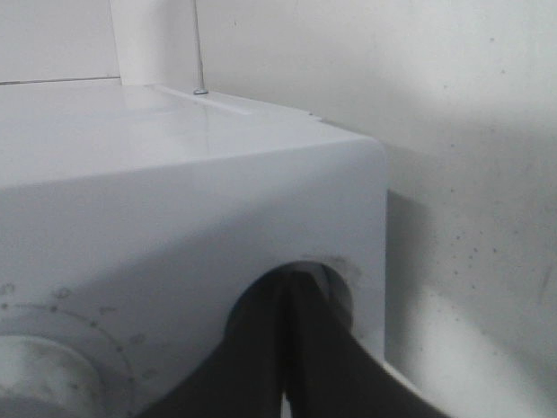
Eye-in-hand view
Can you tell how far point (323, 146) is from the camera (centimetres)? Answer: Estimated at 10.4 centimetres.
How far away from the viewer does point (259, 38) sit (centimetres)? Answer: It's about 22.1 centimetres away.
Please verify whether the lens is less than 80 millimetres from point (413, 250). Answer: no
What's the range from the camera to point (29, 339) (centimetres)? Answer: It's about 8.7 centimetres away.
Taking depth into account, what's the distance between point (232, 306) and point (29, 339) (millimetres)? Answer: Just about 40 millimetres.
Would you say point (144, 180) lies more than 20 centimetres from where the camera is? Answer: no
